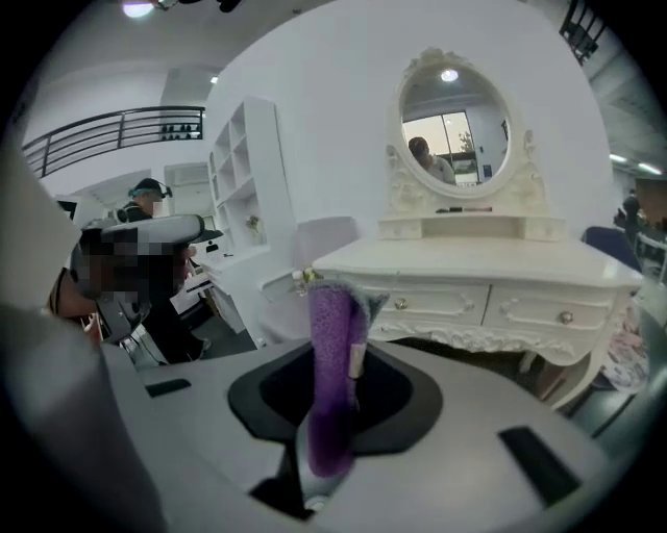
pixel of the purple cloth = (335,312)
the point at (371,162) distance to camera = 0.68 m
